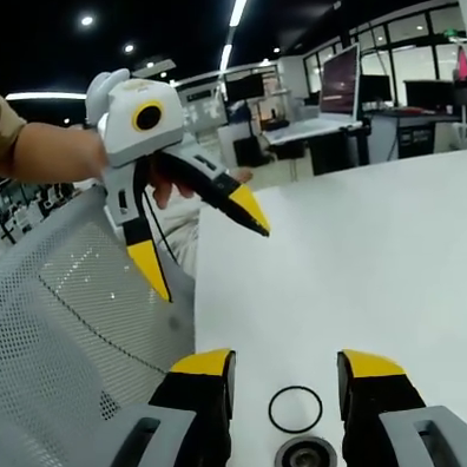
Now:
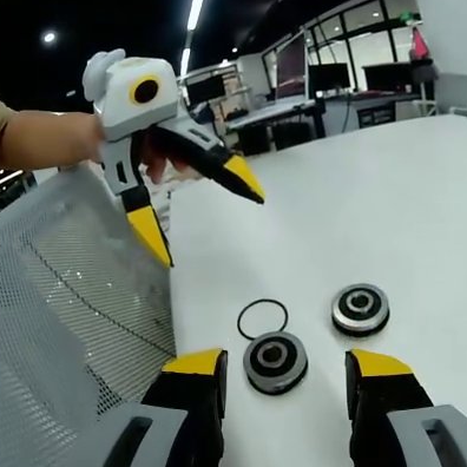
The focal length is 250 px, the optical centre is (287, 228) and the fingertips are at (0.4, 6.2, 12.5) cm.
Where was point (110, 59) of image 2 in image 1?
[113, 80]
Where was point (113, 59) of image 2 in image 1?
[116, 80]
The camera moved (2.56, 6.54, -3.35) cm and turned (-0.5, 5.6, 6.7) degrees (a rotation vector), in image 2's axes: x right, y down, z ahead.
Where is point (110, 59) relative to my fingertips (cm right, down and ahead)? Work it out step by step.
Match in image 1: (113, 80)
Lens distortion: too large to triangulate
Depth ≈ 14.0 cm
Right of the camera ≈ -15.7 cm
Down from the camera ≈ -15.1 cm
From the fingertips = (right, down, depth) − fingertips = (-15.7, -15.1, 14.0) − (0.4, 6.2, 12.5) = (-16.1, -21.3, 1.5) cm
If I closed now, would that point be between the fingertips? no
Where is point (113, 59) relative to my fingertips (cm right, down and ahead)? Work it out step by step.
Match in image 1: (116, 80)
Lens distortion: too large to triangulate
Depth ≈ 14.4 cm
Right of the camera ≈ -15.6 cm
Down from the camera ≈ -15.3 cm
From the fingertips = (right, down, depth) − fingertips = (-15.6, -15.3, 14.4) − (0.4, 6.2, 12.5) = (-16.0, -21.5, 1.9) cm
If I closed now, would that point be between the fingertips? no
